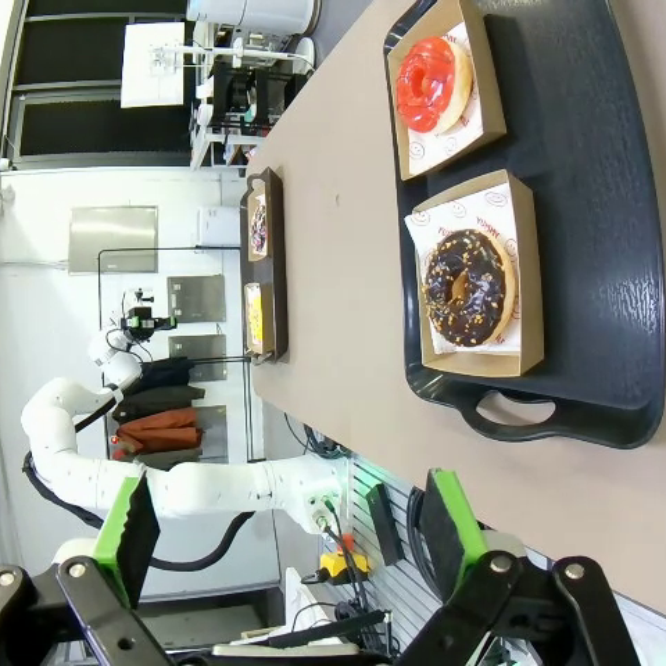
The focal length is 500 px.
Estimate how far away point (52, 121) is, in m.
3.93
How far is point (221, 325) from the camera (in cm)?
443.5
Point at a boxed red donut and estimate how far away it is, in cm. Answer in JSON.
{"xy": [440, 65], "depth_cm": 36.7}
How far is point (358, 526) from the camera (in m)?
1.01
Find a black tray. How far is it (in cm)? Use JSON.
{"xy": [573, 144], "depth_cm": 28.6}
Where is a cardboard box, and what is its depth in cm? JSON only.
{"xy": [480, 364], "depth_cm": 37.9}
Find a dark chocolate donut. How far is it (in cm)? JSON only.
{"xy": [465, 318], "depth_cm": 38.1}
